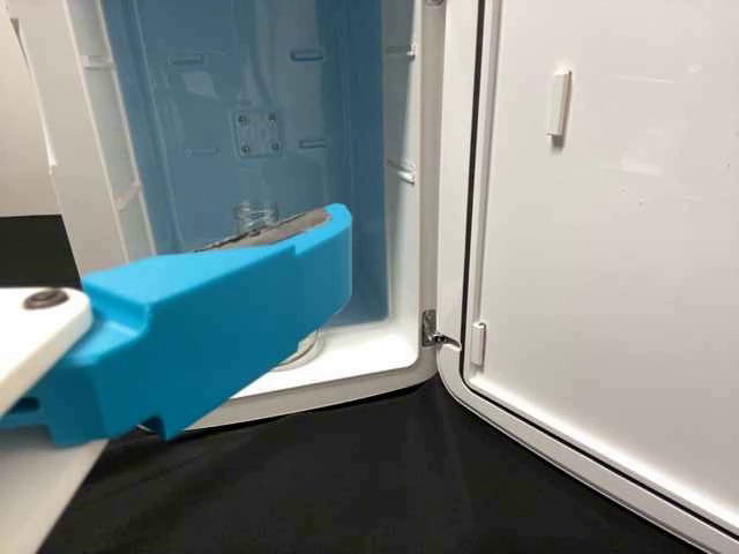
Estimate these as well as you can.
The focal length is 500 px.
depth of the flask @ <256, 216>:
39.4 centimetres.
which farther the spot at <523, 466> vs the open door @ <601, 231>:
The spot at <523, 466>.
the spot at <430, 434> z-depth:
38.7 centimetres.
distance from camera to the spot at <295, 157>:
54.3 centimetres.
lens-to-spot at <592, 472> distance:
32.9 centimetres.
